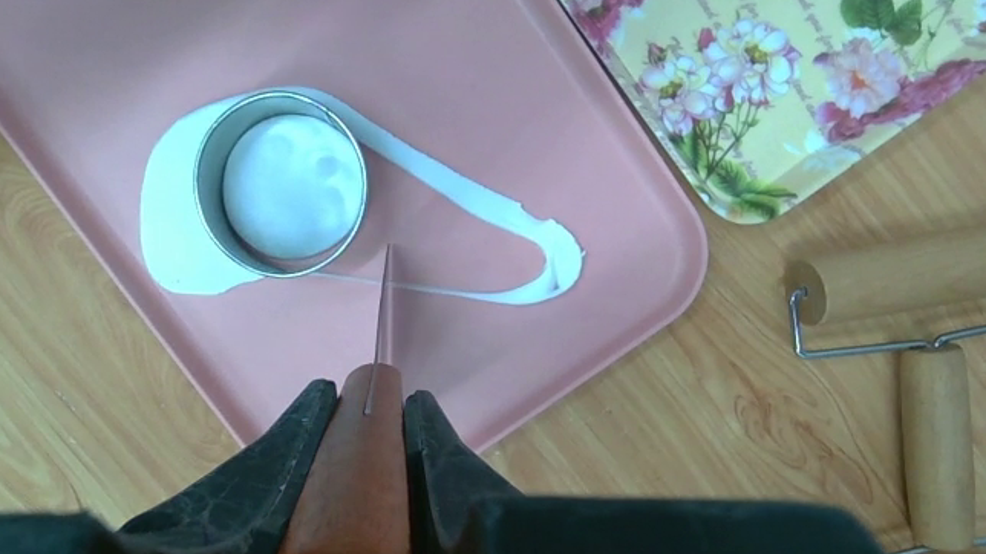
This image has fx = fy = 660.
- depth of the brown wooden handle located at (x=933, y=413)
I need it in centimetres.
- Somewhere near 27.7 centimetres.
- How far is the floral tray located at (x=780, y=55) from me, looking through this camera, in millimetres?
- That's 278 millimetres.
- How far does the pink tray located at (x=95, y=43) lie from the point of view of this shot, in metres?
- It's 0.284 metres away.
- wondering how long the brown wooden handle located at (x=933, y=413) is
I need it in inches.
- I'd put the brown wooden handle located at (x=933, y=413) at 3.5 inches.
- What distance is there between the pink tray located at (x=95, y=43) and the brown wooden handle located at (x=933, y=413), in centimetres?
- 39.4 centimetres
